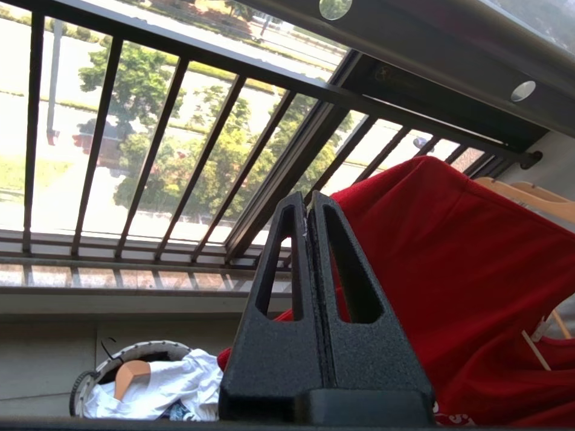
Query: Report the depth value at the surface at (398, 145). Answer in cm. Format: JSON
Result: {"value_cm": 123.8}
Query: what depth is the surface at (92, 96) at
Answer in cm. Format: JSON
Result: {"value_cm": 87.6}
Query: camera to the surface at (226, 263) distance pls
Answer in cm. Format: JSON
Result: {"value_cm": 145.2}
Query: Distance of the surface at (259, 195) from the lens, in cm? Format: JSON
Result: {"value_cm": 130.1}
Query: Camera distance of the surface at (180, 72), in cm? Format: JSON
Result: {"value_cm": 87.8}
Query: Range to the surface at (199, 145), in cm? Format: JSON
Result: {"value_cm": 107.3}
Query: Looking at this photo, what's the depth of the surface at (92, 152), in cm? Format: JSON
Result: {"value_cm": 98.7}
